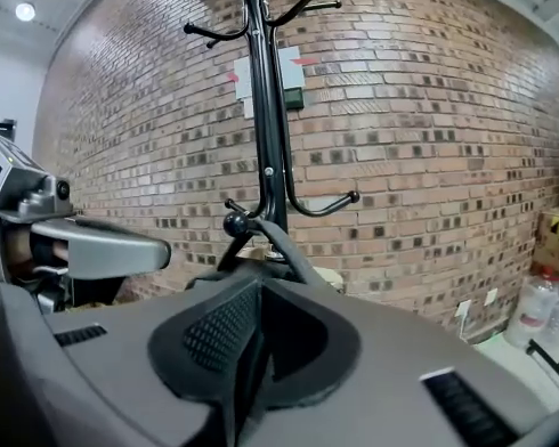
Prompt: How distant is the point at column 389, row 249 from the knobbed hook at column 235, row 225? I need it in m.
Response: 0.696

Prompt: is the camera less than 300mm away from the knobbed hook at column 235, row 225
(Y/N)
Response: Y.

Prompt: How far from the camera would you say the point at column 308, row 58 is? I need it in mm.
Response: 509

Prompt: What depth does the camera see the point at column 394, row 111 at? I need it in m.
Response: 0.514

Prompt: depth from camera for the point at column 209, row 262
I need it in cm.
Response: 80.2

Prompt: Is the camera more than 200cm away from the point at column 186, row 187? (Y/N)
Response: N.

